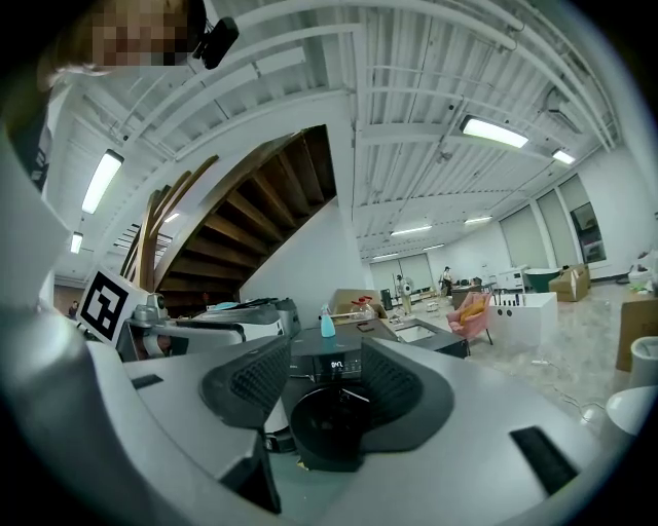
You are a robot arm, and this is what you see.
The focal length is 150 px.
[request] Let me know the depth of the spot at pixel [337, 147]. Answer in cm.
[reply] 130.8 centimeters
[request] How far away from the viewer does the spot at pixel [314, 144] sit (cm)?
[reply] 141.0 centimeters
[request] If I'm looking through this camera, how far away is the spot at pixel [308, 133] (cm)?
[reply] 125.5 centimeters
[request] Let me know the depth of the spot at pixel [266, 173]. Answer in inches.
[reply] 50.9 inches
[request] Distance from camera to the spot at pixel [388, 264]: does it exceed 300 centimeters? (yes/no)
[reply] yes
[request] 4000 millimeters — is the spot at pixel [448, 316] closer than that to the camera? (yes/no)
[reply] yes
